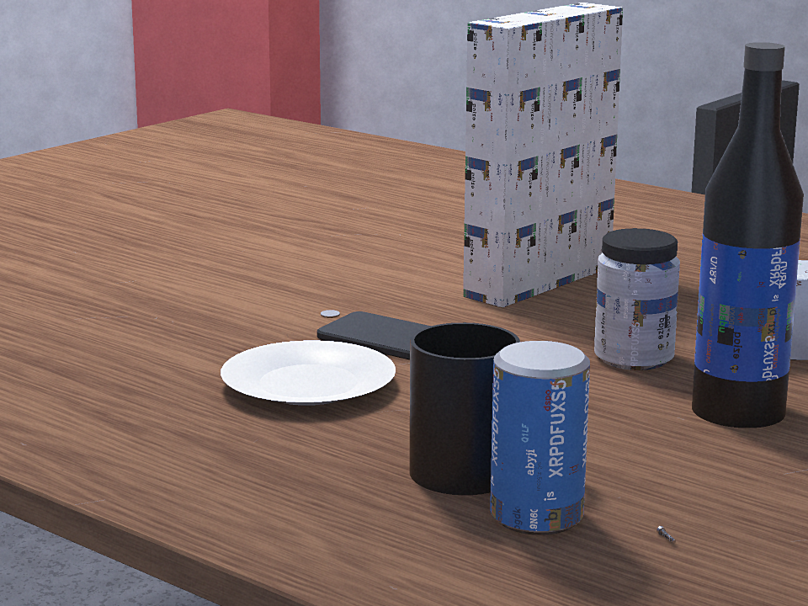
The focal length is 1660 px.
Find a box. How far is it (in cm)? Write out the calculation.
Location: (539, 148)
Edges: (540, 293), (545, 9)
Apparent size = sqrt((545 - 540)^2 + (293 - 9)^2) = 284 px
Real size: about 27.9 cm
Distance from the camera = focal length * real size / apparent size = 1660 * 27.9 / 284 = 163.1 cm
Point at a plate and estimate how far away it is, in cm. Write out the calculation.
Location: (308, 372)
Edges: (221, 376), (395, 369)
Apparent size = sqrt((395 - 221)^2 + (376 - 369)^2) = 174 px
Real size: about 14.7 cm
Distance from the camera = focal length * real size / apparent size = 1660 * 14.7 / 174 = 140.2 cm
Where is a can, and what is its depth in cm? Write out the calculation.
Location: (539, 437)
Edges: (537, 534), (542, 341)
Apparent size = sqrt((542 - 537)^2 + (534 - 341)^2) = 193 px
Real size: about 13.3 cm
Distance from the camera = focal length * real size / apparent size = 1660 * 13.3 / 193 = 114.4 cm
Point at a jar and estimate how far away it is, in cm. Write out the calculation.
Location: (636, 299)
Edges: (634, 370), (640, 228)
Apparent size = sqrt((640 - 634)^2 + (370 - 228)^2) = 142 px
Real size: about 12.5 cm
Distance from the camera = focal length * real size / apparent size = 1660 * 12.5 / 142 = 146.1 cm
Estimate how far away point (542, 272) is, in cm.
165.1
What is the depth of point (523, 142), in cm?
158.2
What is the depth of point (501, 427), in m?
1.13
